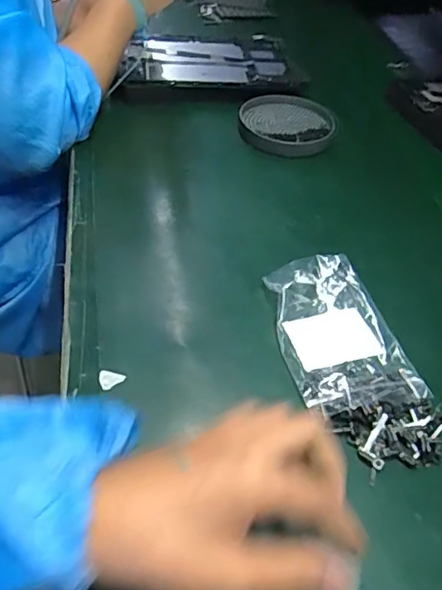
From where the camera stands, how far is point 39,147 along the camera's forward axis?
56.3 cm

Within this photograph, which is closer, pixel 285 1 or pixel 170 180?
pixel 170 180

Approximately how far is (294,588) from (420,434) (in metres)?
0.171

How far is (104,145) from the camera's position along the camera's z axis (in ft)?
2.058

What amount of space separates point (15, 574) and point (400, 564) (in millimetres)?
222

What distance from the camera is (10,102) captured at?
20.55 inches

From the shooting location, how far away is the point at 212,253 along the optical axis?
1.717 feet

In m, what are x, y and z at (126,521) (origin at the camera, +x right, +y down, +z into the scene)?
(-0.043, 0.102, 0.251)

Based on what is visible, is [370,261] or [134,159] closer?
[370,261]

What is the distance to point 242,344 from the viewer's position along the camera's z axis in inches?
17.41

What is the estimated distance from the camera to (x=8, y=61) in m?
0.507

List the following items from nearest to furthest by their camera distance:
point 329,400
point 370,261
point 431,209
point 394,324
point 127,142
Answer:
point 329,400, point 394,324, point 370,261, point 431,209, point 127,142

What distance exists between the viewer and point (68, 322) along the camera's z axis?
443 mm

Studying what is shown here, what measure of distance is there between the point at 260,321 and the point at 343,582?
222 millimetres

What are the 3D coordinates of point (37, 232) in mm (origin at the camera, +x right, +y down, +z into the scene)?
(-250, -85, 744)

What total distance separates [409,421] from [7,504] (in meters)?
0.273

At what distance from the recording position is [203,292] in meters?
0.486

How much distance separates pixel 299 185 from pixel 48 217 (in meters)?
0.359

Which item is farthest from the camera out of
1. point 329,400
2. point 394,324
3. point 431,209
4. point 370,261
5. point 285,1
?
point 285,1

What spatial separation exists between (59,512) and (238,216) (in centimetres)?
36.8

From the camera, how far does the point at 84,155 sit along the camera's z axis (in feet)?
1.990

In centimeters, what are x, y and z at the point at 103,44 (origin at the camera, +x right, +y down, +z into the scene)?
(-13.5, -28.8, 61.8)

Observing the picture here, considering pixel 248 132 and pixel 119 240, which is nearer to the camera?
pixel 119 240
